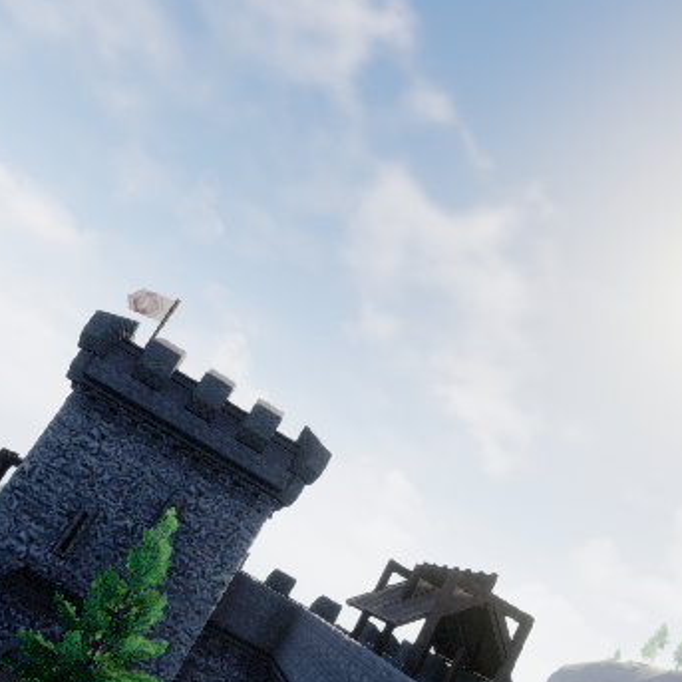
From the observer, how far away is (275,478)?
2769cm

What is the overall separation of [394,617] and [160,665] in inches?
485

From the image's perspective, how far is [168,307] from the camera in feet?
115

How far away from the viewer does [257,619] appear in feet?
93.3

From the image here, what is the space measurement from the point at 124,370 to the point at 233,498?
7164 millimetres

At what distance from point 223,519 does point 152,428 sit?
5032mm

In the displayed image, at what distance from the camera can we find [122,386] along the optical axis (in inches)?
1075

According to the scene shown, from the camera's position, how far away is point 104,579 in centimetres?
1773

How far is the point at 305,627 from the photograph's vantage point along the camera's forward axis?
25720mm

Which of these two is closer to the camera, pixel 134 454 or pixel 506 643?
pixel 506 643

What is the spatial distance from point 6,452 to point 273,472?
12.7 meters

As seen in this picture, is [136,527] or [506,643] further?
[136,527]

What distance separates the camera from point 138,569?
18.4 metres

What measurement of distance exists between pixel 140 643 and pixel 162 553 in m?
2.64

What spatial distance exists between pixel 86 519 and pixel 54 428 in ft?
13.3

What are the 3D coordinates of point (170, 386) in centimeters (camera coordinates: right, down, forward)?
(-737, 226, 2778)

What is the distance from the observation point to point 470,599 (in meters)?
18.0

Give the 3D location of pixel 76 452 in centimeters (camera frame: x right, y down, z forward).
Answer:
(-1104, 490, 2657)

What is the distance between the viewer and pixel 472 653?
19914 mm

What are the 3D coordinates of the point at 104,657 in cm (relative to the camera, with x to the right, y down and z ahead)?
(-708, 956, 1802)

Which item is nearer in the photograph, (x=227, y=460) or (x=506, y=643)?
(x=506, y=643)
